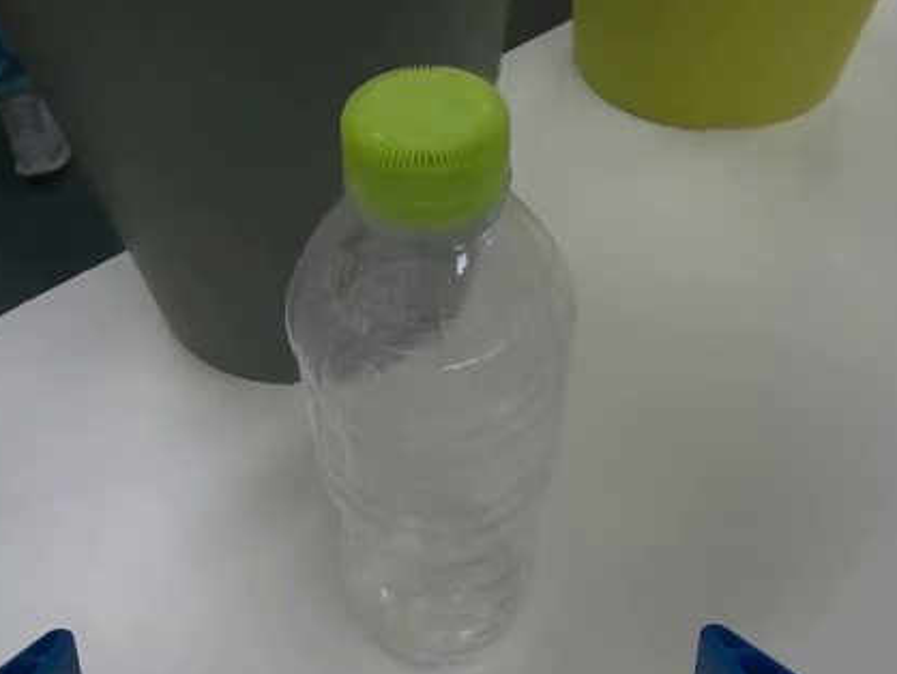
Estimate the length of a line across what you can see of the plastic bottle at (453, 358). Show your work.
Real size ≈ 6.1 cm
Opposite edges: (308, 391), (572, 332)
Size in pixels = √((572 − 308)² + (391 − 332)²) = 271 px
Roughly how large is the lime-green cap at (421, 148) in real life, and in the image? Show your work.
Real size ≈ 2.8 cm
Opposite edges: (344, 148), (507, 148)
Size in pixels = 507 − 344 = 163 px
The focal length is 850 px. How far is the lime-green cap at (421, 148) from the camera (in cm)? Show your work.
Distance from the camera = focal length × real size ÷ size in pixels = 850 × 2.8 ÷ 163 = 14.6 cm
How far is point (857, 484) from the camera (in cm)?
33.2
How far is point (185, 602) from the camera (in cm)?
31.7
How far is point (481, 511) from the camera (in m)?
0.215
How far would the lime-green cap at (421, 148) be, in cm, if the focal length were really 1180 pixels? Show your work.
Distance from the camera = focal length × real size ÷ size in pixels = 1180 × 2.8 ÷ 163 = 20.3 cm
